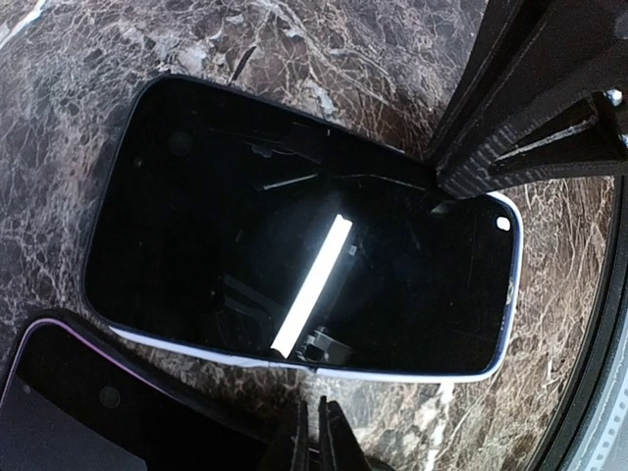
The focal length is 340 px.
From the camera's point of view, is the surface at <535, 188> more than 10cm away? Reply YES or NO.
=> YES
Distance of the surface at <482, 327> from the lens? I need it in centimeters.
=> roughly 11.4cm
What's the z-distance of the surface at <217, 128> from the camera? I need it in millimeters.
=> roughly 99mm
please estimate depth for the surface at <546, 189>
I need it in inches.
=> roughly 5.6in
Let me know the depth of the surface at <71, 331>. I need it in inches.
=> roughly 3.1in
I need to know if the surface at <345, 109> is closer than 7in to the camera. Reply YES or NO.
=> YES
